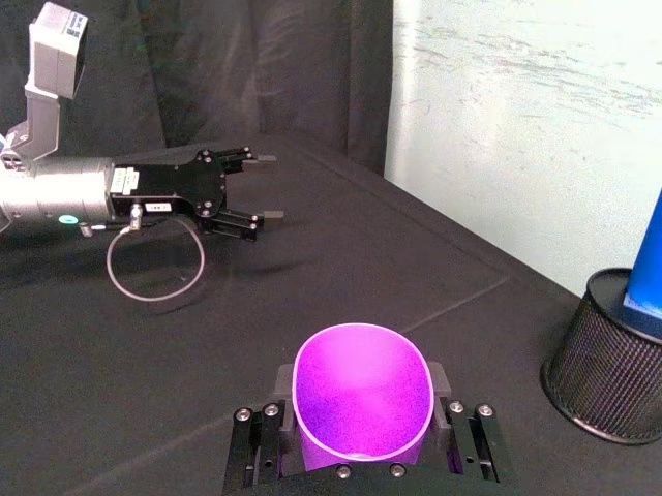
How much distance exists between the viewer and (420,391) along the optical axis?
156mm

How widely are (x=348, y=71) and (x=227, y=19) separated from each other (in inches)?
10.27

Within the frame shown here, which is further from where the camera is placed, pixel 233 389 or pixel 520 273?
pixel 520 273

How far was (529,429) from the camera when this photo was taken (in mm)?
301

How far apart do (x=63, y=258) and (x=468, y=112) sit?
75.0 cm

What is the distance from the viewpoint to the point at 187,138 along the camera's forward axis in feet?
2.623

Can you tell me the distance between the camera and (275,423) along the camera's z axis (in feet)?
0.451

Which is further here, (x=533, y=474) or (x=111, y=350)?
(x=111, y=350)

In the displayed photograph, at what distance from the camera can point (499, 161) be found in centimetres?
79.3

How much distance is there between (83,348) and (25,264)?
0.578ft

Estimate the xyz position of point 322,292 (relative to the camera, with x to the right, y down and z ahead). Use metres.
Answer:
(-0.008, 0.046, 0.427)

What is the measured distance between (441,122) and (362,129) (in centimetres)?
17.6

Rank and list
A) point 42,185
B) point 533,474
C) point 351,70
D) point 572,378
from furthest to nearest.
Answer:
point 351,70, point 42,185, point 572,378, point 533,474

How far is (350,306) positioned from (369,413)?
236 mm

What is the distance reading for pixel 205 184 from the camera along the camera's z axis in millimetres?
373

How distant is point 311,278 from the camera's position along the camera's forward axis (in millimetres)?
447

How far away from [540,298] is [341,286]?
0.209 meters

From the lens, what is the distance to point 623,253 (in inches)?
24.81

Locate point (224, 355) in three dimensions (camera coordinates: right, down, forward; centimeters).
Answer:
(-9.1, 9.3, 35.2)

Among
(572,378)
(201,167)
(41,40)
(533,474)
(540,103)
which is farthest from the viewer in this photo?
(540,103)

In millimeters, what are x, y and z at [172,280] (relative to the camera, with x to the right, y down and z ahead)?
(-168, 34, 433)

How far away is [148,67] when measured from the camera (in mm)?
691

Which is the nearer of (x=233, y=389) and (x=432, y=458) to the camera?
(x=432, y=458)
